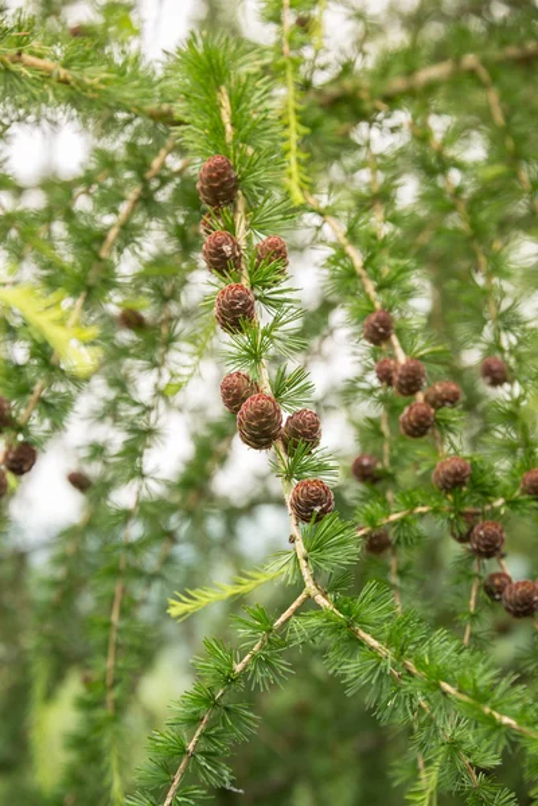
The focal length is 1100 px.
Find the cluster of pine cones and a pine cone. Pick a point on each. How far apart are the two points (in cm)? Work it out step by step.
Cluster of pine cones: at (234, 321), depth ≈ 55.5 cm
Pine cone: at (260, 421), depth ≈ 52.9 cm
Offset in the image plane ≈ 5.1 cm
Depth offset = 55.5 - 52.9 = 2.6 cm
Straight-line distance = sqrt(offset in the image plane^2 + depth offset^2) = sqrt(5.1^2 + 2.6^2) = 5.7 cm
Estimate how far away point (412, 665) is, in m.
0.520
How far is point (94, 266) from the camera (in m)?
0.756
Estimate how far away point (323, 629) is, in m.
0.527
